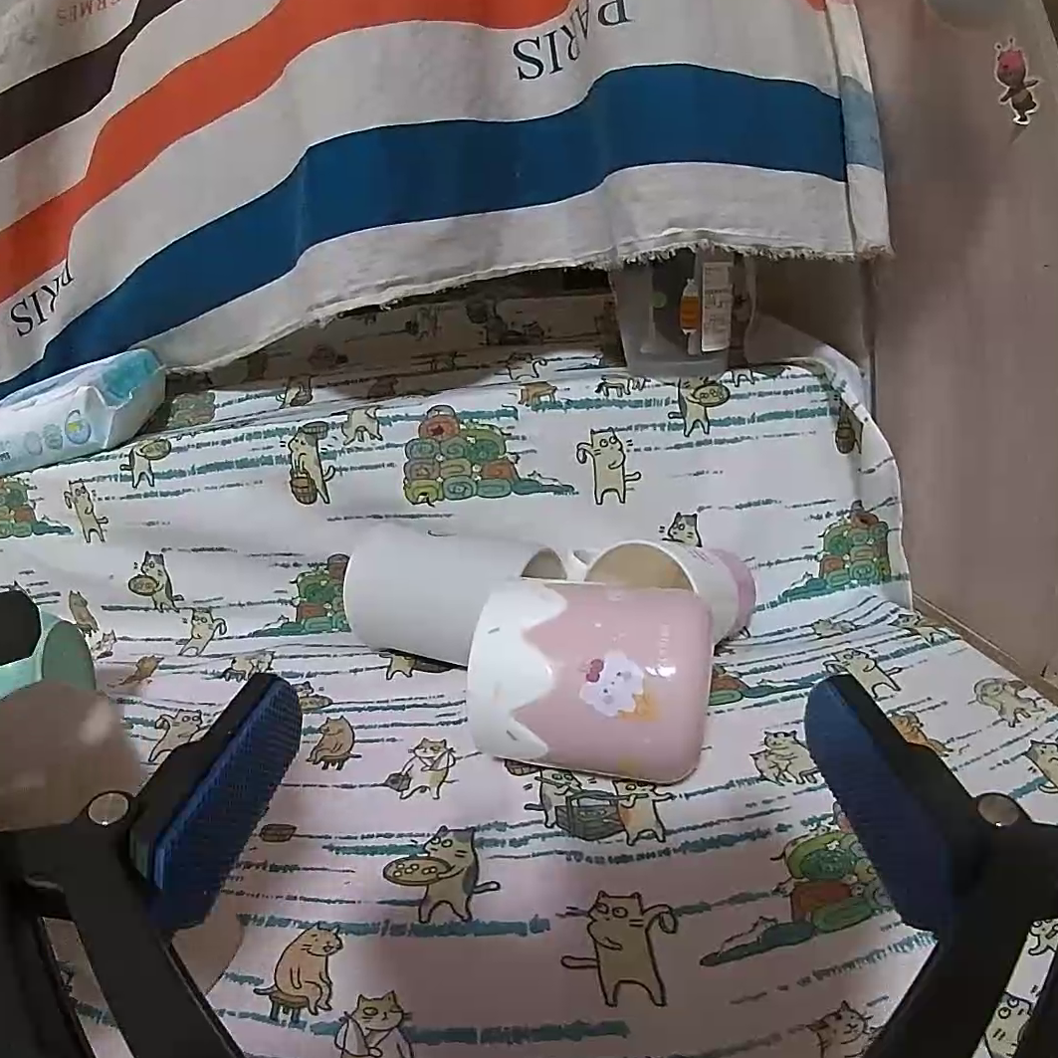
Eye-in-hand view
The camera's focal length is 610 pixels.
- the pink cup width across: 93 mm
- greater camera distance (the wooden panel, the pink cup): the wooden panel
